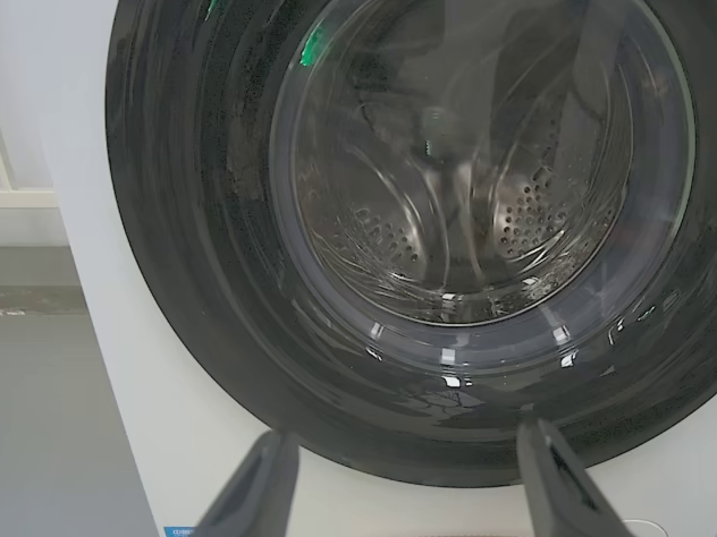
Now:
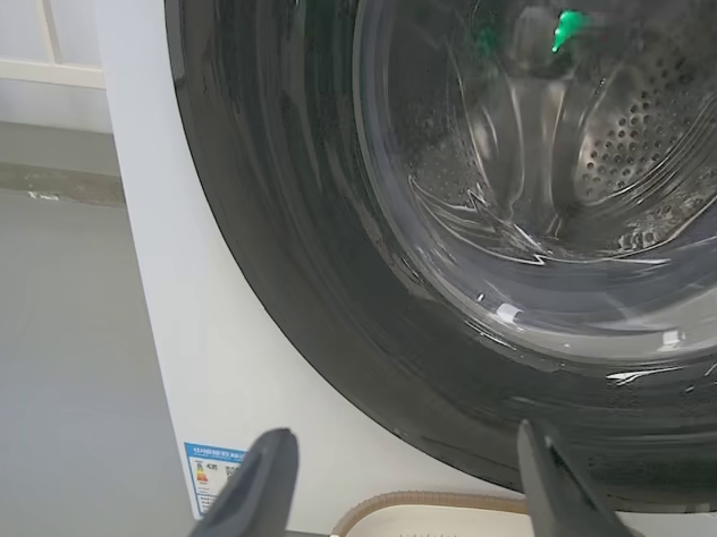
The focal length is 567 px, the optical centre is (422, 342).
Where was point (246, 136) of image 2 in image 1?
[188, 255]
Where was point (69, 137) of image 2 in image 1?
[30, 254]
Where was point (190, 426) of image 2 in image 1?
[167, 509]
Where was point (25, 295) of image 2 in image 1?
[0, 409]
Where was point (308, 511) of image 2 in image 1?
out of view
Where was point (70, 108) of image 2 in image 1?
[29, 227]
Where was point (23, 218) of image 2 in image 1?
out of view
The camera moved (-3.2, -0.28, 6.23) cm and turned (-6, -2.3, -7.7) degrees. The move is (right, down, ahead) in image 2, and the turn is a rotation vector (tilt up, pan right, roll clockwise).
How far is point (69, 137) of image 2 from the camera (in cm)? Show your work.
In image 1: (30, 254)
Lens distortion: small
With the camera's turn undone = (30, 254) rotated by (6, 2.3, 7.7) degrees = (72, 144)
Disparity in y = 144 - 137 = 7 px, too small to triangulate
Estimated depth ≈ 115.6 cm
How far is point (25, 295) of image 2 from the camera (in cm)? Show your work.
In image 1: (0, 409)
Lens distortion: too large to triangulate
Estimated depth ≈ 83.2 cm
